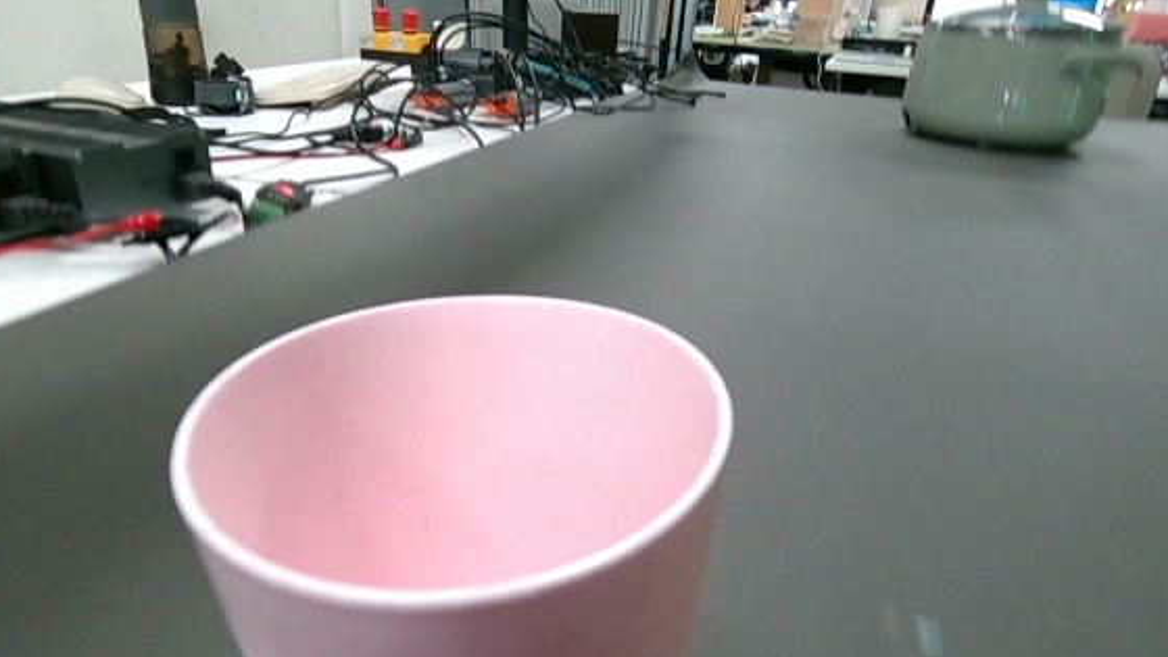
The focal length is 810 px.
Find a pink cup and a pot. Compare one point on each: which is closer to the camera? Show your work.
Pink cup: at (461, 599), depth ~ 7.5 cm
Pot: at (1020, 78), depth ~ 98.8 cm
Compare the depths: 7.5 < 98.8
Closer to the camera: pink cup
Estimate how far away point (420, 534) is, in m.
0.142
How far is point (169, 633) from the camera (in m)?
0.224
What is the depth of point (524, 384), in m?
0.131
